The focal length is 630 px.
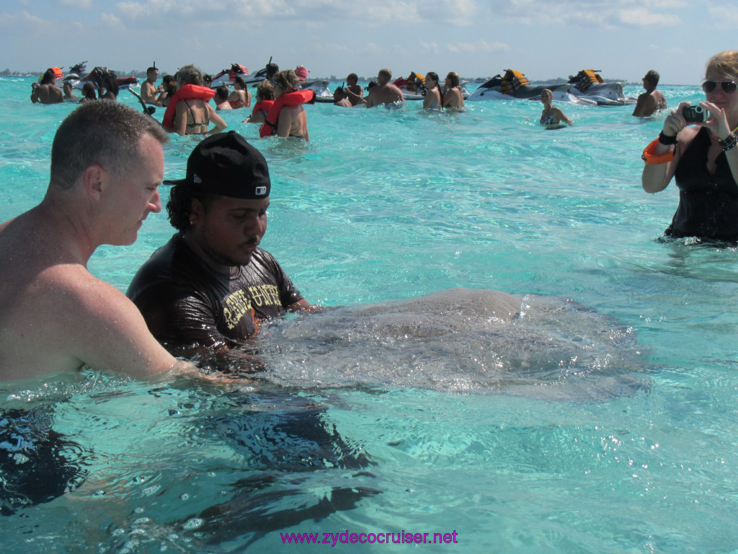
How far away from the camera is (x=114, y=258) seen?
621cm

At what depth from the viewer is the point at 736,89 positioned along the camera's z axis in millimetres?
4816

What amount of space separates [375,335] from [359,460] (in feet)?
3.54

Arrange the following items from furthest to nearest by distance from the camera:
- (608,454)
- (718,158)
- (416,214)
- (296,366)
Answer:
1. (416,214)
2. (718,158)
3. (296,366)
4. (608,454)

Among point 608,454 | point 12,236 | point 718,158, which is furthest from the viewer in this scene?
point 718,158

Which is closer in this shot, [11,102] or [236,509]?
[236,509]

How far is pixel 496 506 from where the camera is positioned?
220cm

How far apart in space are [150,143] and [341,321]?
1.74 metres

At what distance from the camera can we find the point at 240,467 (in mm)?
2283

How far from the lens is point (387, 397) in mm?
2836

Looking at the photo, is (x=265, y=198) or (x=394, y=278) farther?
(x=394, y=278)

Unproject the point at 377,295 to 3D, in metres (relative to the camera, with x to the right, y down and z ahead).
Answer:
(0.07, 0.15, 5.22)

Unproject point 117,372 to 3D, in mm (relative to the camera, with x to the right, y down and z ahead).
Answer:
(-849, 322, 2137)

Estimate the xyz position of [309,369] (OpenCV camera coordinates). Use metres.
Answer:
(-0.28, 0.44, 2.99)

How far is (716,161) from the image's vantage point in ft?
16.6

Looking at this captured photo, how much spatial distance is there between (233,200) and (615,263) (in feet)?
12.8

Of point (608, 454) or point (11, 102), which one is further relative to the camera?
point (11, 102)

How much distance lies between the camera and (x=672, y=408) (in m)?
2.88

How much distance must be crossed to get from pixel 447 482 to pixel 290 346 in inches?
47.5

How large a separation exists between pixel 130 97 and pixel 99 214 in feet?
96.7

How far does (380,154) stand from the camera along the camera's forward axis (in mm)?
12188

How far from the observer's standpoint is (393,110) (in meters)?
19.4

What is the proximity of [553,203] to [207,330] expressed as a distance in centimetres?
686
